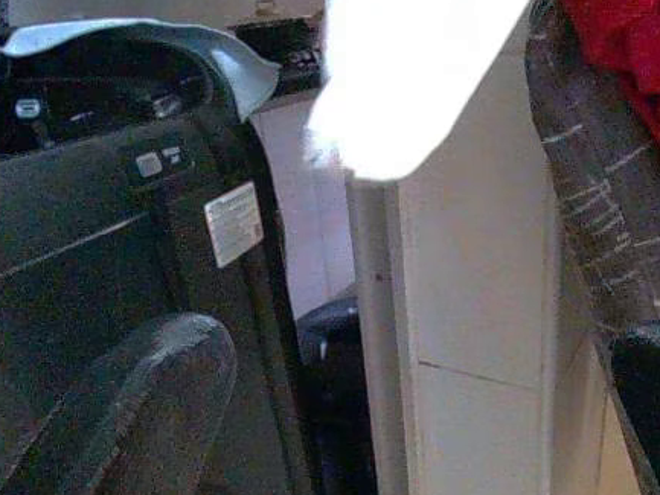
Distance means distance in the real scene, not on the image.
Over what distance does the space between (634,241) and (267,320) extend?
0.963ft

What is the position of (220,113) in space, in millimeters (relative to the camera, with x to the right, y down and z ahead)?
(-76, -92, 440)

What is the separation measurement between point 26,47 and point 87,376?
526 mm

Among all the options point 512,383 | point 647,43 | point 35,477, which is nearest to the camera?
point 35,477

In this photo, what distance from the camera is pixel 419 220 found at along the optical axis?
0.490m

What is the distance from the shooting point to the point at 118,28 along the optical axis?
50.2 cm

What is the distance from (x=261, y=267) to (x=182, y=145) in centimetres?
11.4

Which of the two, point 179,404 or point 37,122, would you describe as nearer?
point 179,404

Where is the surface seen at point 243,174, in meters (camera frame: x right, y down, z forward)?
(-0.062, -0.051, 0.450)

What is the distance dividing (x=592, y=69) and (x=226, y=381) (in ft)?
0.699

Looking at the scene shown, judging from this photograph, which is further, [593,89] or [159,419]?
[593,89]

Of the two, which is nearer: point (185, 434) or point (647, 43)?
point (185, 434)

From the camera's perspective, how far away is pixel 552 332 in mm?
452

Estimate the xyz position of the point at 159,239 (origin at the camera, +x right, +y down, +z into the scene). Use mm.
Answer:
(-103, -4, 380)

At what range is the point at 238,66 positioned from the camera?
0.466 m

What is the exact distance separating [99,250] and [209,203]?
0.092 metres

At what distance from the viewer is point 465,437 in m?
0.537

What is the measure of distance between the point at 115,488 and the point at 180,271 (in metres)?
0.342

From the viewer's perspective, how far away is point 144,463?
0.070 meters

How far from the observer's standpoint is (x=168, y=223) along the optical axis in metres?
0.387

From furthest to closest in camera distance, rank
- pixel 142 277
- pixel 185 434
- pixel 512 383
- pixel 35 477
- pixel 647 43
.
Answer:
pixel 512 383 → pixel 142 277 → pixel 647 43 → pixel 185 434 → pixel 35 477

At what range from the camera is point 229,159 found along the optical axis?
438 millimetres

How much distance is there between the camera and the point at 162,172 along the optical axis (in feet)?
1.255
